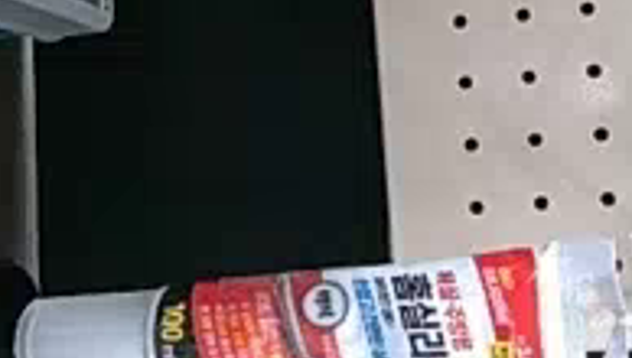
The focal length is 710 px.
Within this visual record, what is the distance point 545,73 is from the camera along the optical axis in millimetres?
326

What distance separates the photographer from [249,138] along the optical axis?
0.463 m

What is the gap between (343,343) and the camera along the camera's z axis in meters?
0.232

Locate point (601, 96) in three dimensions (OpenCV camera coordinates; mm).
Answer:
(131, -39, 322)

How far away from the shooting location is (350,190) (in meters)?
0.448

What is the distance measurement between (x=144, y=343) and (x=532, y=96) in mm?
201

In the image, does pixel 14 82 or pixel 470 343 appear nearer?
pixel 470 343

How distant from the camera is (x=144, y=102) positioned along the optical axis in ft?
1.574

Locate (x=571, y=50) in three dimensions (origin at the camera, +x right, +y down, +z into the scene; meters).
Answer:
(0.119, -0.060, 0.324)

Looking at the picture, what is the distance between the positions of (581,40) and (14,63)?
15.56 inches

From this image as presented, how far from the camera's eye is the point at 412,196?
0.339m

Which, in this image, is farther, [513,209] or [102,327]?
[513,209]

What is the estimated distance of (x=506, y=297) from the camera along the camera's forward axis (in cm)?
21.7

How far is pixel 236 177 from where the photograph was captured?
1.533 feet

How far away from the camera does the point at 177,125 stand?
0.475m

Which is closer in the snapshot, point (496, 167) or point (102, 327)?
point (102, 327)

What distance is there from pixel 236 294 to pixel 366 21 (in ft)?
0.795

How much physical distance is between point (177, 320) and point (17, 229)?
0.316 meters

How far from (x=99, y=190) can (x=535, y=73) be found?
1.001 feet

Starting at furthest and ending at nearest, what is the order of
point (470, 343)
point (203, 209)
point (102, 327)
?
point (203, 209) → point (102, 327) → point (470, 343)

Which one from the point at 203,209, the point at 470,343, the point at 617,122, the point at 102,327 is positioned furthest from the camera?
the point at 203,209

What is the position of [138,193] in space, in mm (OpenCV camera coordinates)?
(-120, 9, 484)

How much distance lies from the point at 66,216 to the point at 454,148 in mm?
290
